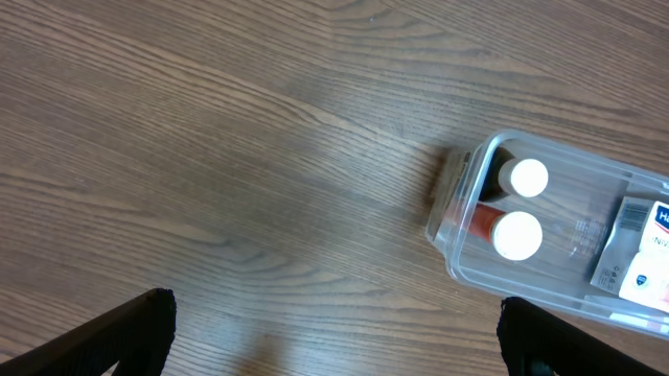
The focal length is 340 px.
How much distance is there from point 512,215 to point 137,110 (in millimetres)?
352

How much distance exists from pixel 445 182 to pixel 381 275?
0.404 feet

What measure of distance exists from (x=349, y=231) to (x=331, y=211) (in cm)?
2.9

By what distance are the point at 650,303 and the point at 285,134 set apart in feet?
1.398

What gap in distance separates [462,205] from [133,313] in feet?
0.821

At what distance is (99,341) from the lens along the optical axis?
66mm

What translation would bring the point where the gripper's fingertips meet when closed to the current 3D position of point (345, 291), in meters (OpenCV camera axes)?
(0.011, 0.080, 0.279)

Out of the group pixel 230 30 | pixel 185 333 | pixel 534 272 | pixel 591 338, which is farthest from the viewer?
pixel 534 272

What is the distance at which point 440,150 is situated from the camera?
36.7cm

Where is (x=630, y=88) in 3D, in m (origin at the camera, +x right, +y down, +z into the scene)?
(0.329, -0.113, 0.376)

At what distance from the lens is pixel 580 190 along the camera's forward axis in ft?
1.257

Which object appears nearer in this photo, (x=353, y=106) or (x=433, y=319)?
(x=353, y=106)

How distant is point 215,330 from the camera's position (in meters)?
0.368

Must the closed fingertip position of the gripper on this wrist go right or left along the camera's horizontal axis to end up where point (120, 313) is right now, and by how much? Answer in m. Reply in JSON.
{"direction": "left", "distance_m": 0.047}

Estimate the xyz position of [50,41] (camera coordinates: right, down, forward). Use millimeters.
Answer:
(-278, -144, 327)

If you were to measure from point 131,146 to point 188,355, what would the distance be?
232 mm

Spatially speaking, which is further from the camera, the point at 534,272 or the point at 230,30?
the point at 534,272

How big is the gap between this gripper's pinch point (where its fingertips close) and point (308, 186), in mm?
269

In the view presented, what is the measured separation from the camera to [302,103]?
351 millimetres

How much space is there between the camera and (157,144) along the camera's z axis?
0.344 m

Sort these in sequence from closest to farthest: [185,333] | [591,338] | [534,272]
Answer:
[591,338] < [185,333] < [534,272]

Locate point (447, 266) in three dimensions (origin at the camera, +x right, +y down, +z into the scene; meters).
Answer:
(0.094, 0.066, 0.286)

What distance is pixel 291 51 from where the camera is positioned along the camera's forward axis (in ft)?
1.132

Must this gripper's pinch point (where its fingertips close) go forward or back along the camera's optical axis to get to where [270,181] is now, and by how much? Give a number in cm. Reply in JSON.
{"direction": "forward", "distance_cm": 26.1}

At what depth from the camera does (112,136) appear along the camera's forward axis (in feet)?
1.115

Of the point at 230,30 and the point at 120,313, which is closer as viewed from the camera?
the point at 120,313

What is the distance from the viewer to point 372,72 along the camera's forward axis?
0.353 meters
